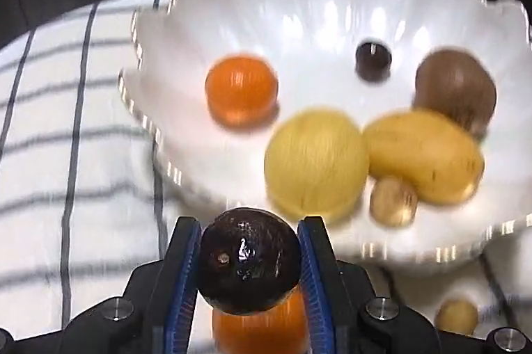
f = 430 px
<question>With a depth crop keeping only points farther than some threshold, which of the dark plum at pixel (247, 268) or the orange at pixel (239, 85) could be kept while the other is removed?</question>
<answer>the orange</answer>
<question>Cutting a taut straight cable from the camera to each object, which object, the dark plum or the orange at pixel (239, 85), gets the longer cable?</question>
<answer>the orange</answer>
